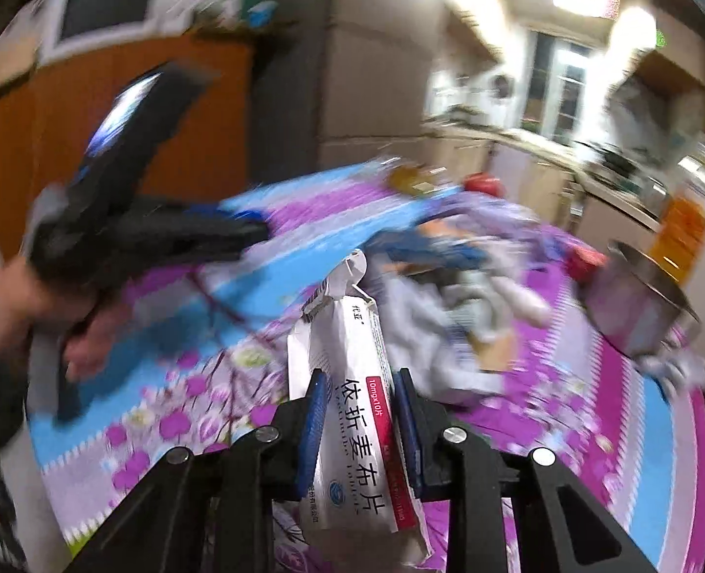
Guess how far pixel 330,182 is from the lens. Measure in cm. About 56cm.
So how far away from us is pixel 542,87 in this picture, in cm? About 221cm.
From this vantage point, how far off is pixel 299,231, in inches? About 15in.
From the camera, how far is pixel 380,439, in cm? About 10cm.
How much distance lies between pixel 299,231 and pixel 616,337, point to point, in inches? About 16in.
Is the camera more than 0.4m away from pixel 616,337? Nope.
